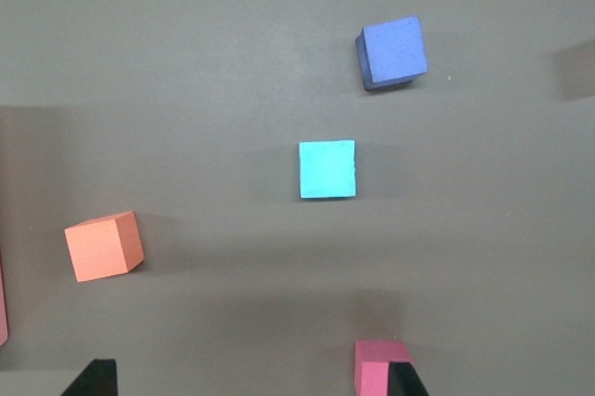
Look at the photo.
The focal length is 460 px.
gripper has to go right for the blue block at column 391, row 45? Yep
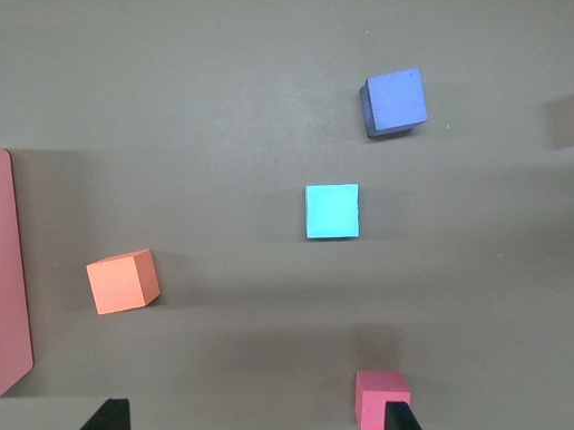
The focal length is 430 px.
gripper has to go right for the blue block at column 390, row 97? Yep
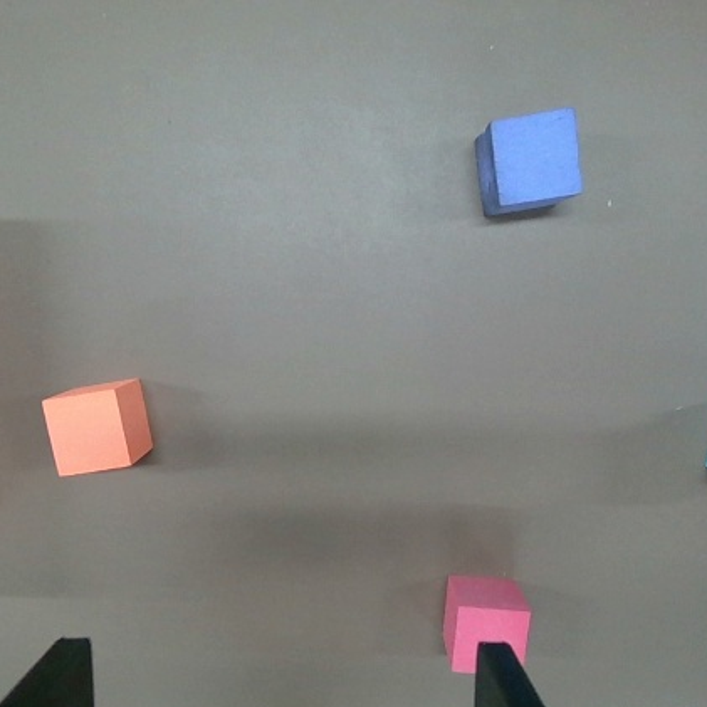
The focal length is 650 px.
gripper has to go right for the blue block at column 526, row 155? Yep
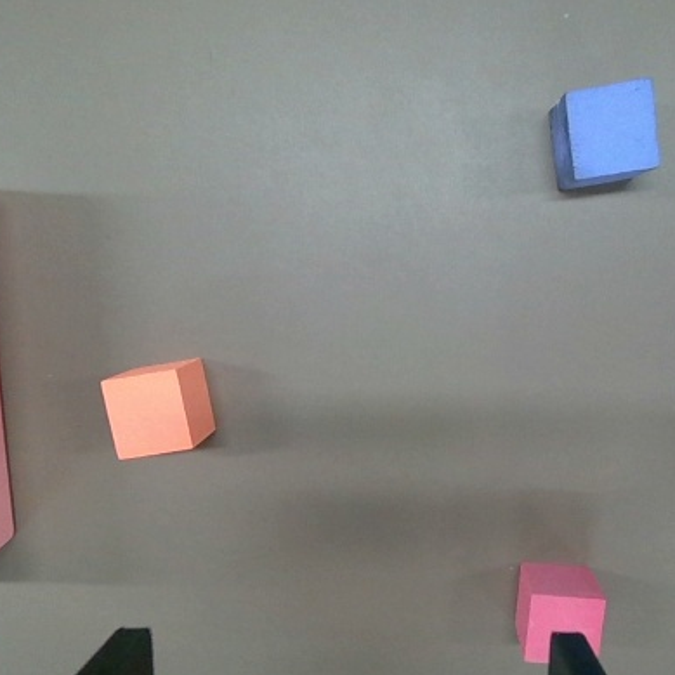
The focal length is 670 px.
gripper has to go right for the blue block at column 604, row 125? Yep
